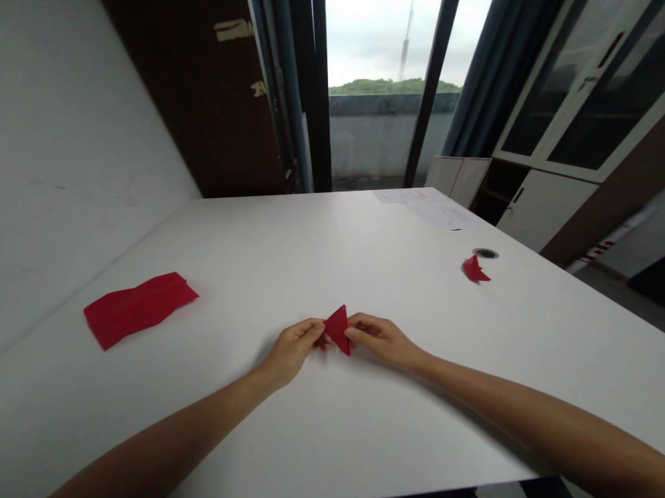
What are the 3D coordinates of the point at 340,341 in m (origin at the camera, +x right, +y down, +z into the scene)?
(0.013, 0.181, 0.340)

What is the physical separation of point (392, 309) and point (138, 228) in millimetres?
867

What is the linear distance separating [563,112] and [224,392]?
2057 mm

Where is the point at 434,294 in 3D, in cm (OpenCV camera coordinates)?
(24.6, 14.6, 55.4)

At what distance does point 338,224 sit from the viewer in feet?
2.921

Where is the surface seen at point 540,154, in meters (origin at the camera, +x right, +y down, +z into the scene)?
(1.244, -0.748, 1.404)

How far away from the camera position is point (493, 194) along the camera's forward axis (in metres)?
1.789

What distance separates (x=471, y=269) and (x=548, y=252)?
1309 mm

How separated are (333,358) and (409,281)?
31.5 cm

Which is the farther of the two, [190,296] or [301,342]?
[190,296]

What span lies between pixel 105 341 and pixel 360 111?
92.52 inches

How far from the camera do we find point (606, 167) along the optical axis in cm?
111.7

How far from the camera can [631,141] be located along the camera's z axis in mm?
1031

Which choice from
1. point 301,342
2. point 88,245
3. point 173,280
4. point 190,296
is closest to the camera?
point 301,342

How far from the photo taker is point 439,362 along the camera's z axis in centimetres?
32.1

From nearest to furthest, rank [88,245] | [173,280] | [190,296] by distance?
[190,296]
[173,280]
[88,245]

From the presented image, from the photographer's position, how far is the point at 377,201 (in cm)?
102.8

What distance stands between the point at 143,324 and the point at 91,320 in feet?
0.372

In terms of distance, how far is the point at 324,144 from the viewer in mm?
1908

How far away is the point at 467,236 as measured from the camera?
0.737 metres

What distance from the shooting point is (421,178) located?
7.260ft

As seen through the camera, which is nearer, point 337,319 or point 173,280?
point 337,319

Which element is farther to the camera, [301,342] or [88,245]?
[88,245]
